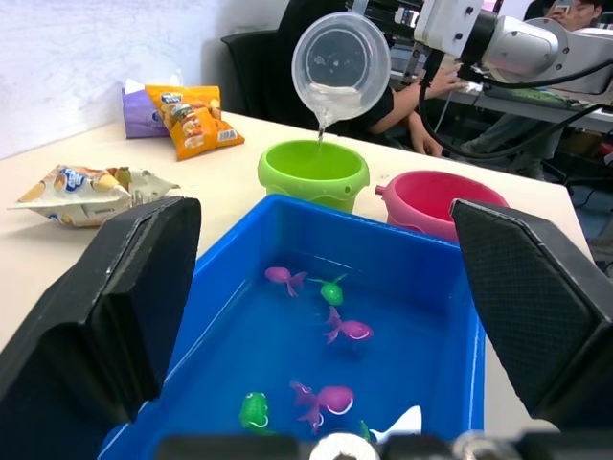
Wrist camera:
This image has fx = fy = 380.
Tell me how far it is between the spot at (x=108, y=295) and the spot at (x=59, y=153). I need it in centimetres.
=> 65.2
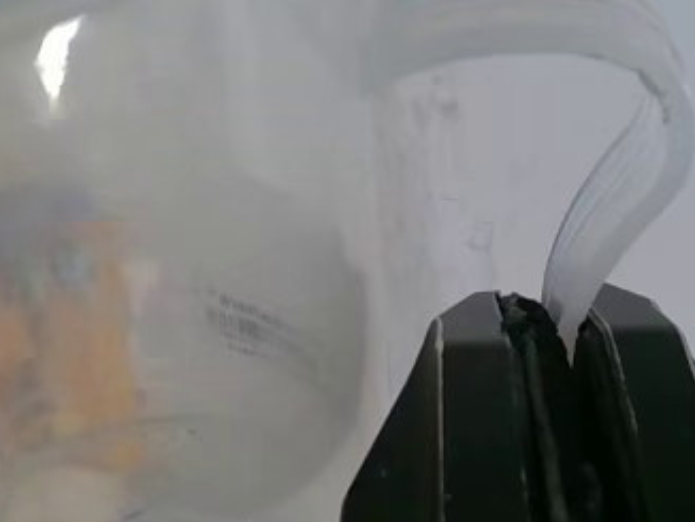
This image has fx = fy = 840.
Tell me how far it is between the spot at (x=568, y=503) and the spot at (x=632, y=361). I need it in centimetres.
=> 1.3
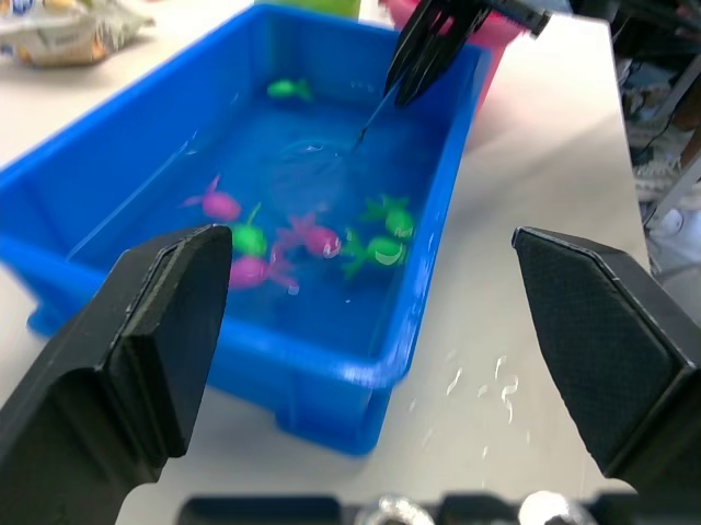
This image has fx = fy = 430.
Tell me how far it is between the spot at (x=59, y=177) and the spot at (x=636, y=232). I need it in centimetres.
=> 39.7
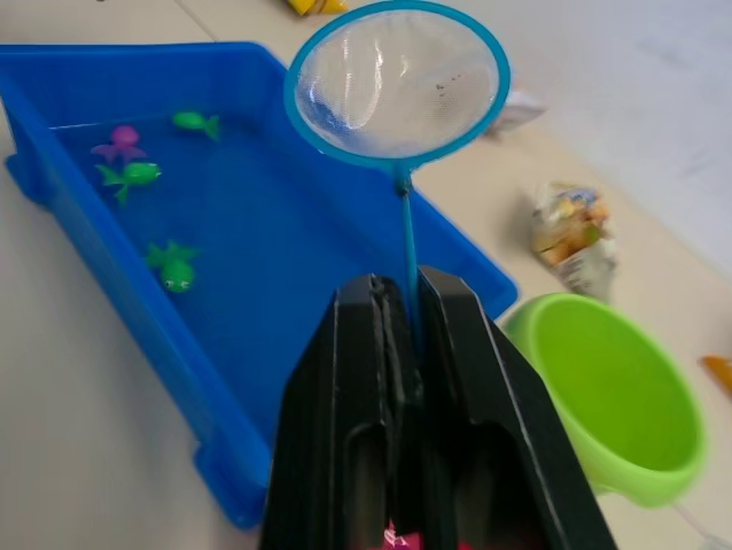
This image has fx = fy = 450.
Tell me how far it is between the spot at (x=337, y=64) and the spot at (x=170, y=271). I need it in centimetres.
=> 15.3
